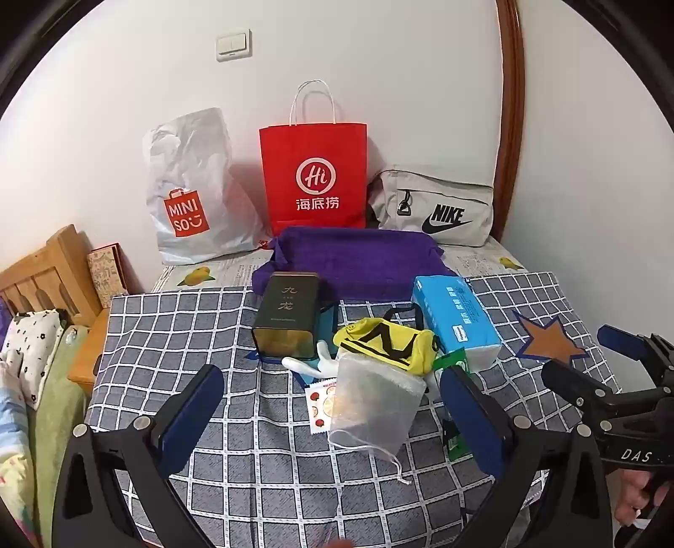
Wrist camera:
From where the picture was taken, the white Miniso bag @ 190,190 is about 413 millimeters away.
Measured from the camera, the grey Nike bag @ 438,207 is 561 millimeters away.
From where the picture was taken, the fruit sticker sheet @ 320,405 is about 278 millimeters away.
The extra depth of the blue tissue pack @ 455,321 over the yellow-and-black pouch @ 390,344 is 44 millimeters.
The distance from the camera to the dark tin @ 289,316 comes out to 322 millimeters.
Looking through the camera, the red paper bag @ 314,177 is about 525 millimeters away.
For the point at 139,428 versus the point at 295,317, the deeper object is the point at 295,317.
